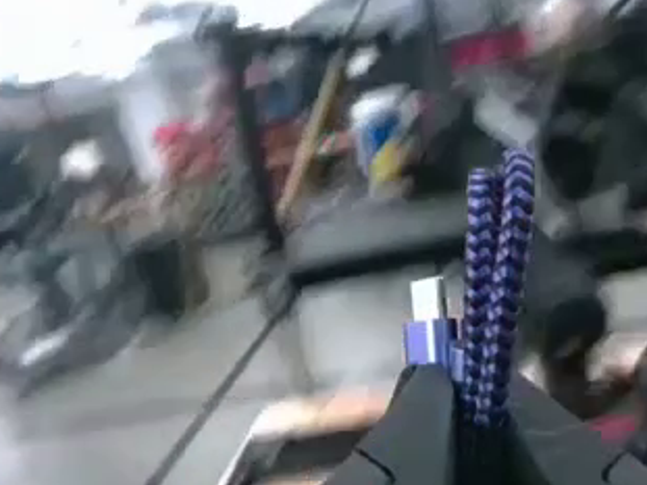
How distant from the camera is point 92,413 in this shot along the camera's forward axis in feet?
11.508

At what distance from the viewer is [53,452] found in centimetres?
316.7

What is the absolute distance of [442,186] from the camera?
53.08 inches

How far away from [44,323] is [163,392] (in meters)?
1.438

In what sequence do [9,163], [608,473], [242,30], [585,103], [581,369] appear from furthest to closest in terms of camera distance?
[9,163] > [242,30] > [581,369] > [585,103] > [608,473]

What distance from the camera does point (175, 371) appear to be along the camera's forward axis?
12.325 ft

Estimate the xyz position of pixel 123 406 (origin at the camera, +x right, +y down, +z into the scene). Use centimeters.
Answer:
(-99.0, 83.1, 348.8)

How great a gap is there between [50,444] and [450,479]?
357.7 cm

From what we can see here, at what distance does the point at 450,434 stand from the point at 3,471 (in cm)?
349.7

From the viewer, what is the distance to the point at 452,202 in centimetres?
126.0

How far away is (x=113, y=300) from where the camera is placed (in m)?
4.738

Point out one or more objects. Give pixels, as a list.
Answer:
- blue-and-white braided cable (487, 254)

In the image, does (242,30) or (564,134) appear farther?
(242,30)

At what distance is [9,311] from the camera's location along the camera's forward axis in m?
4.594

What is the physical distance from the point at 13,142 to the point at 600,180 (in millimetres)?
4141

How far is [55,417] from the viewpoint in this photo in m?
3.584

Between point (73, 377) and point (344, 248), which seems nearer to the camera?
point (344, 248)

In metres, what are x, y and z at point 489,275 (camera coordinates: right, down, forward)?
(0.023, 0.005, 0.090)
